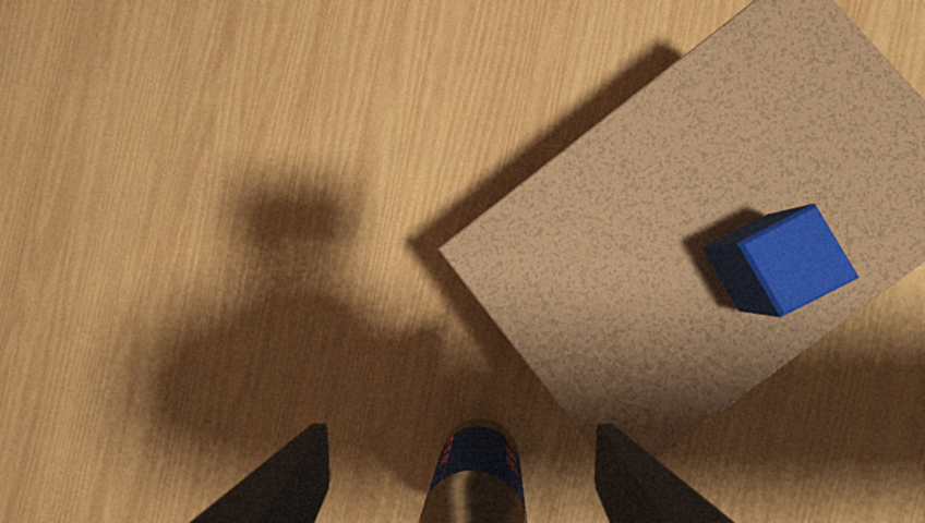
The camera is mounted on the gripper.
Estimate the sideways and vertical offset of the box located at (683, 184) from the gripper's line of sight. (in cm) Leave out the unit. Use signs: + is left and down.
[-9.2, -6.9]

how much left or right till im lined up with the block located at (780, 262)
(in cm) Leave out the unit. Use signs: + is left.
-10.9

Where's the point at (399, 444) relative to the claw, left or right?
left

